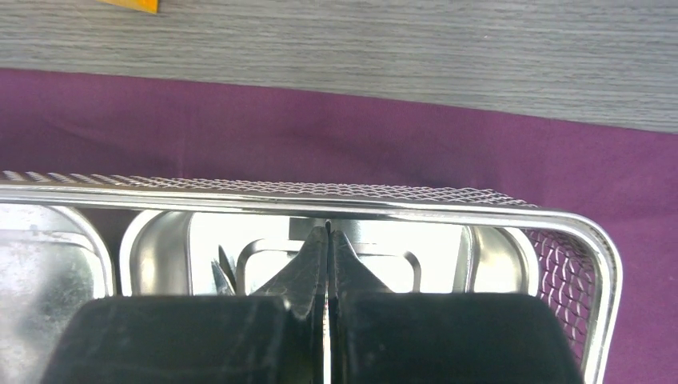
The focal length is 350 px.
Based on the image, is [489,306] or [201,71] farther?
[201,71]

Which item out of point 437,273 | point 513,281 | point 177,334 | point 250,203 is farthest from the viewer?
point 437,273

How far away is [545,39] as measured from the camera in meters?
0.163

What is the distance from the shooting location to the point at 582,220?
10.7 centimetres

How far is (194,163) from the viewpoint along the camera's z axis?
0.174 meters

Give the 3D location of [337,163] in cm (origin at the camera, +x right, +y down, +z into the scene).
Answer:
(0.2, -1.6, 17.4)

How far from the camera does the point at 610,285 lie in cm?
11.2

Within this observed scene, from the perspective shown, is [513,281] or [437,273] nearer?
[513,281]

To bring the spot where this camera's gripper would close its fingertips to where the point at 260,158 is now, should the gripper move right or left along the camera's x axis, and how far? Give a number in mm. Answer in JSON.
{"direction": "left", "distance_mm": 34}

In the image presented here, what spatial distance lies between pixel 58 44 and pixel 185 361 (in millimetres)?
197

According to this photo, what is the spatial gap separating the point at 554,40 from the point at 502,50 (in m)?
0.025

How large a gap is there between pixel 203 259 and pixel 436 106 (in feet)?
0.462

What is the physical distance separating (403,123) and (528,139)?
6.3 cm

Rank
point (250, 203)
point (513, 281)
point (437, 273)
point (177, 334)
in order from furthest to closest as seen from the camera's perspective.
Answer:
point (437, 273)
point (513, 281)
point (250, 203)
point (177, 334)

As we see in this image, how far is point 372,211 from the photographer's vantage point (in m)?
0.102

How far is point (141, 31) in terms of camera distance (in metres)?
0.161

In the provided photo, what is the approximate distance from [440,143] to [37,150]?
203mm

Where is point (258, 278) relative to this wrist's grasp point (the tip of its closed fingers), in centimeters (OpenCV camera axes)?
(-3.7, 2.5, 3.4)

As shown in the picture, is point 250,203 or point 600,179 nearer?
point 250,203

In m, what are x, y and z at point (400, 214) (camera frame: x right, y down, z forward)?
(0.019, 0.005, 0.102)

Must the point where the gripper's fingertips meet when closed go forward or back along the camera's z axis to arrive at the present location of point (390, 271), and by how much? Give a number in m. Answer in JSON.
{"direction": "forward", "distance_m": 0.033}

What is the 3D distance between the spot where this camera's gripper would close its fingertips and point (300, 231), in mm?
31

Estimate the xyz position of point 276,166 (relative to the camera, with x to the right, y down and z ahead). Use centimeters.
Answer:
(-2.9, -1.5, 17.4)

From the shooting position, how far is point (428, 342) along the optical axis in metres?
0.031

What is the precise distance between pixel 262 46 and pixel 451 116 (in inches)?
3.82

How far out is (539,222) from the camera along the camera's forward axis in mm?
107

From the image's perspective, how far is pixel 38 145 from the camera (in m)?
0.172
